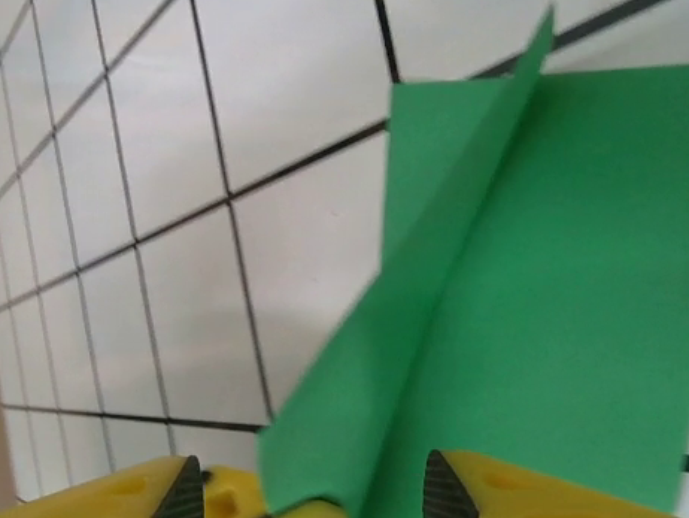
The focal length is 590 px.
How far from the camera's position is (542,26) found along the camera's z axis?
0.146 metres

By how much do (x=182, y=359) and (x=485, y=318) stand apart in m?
0.183

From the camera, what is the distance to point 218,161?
254 millimetres

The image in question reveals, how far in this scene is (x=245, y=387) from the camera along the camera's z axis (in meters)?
0.259

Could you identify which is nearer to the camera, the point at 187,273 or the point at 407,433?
the point at 407,433

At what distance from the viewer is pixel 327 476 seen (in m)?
0.165

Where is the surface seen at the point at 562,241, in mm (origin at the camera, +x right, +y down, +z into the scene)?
(54, -4, 149)

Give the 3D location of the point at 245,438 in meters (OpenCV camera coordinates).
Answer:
(-0.045, 0.081, 0.263)

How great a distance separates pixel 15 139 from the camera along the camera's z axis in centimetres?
46.9

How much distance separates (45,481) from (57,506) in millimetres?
537

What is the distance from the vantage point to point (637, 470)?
142mm

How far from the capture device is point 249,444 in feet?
0.858

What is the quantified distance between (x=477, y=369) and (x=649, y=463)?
0.154 ft

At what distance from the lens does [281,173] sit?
22.5cm

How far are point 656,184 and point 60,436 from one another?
479 mm

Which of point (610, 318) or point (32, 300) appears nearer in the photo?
point (610, 318)

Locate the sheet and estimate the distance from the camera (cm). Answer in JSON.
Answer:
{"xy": [540, 321], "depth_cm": 15.6}

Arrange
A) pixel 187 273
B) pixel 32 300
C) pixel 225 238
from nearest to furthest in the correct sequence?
pixel 225 238 < pixel 187 273 < pixel 32 300
